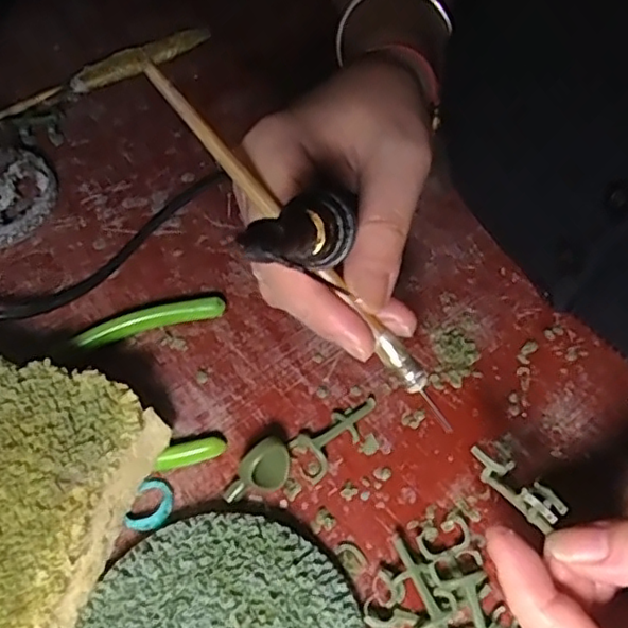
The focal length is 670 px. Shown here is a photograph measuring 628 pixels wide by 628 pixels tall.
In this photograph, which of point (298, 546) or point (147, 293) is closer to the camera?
point (298, 546)

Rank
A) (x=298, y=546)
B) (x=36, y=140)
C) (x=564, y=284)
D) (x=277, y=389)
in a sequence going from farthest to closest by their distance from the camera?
(x=36, y=140)
(x=277, y=389)
(x=564, y=284)
(x=298, y=546)

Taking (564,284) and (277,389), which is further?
(277,389)

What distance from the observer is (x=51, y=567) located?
22.4cm

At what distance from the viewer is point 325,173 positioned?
24.7 cm

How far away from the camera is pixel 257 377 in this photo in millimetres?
311

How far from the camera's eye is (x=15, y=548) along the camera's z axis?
226mm

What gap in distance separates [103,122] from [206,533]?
271mm

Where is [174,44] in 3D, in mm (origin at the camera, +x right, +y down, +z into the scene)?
(-92, -179, 442)

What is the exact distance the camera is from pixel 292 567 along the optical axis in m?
0.24

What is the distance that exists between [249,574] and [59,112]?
31.1 centimetres

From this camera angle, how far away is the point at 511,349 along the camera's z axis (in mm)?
312

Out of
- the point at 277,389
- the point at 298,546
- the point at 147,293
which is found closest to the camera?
the point at 298,546

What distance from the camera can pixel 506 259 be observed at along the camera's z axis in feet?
1.11

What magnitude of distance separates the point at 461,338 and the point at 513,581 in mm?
138

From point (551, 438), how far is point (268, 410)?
0.408ft

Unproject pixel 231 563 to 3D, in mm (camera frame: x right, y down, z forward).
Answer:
(-30, 92, 245)

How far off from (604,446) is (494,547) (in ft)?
0.36

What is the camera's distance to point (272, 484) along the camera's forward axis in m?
0.28

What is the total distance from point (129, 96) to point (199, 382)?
0.704 feet

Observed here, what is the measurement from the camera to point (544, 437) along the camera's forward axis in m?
0.29

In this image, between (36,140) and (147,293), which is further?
(36,140)

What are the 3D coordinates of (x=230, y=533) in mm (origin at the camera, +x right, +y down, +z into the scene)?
(-31, 83, 252)
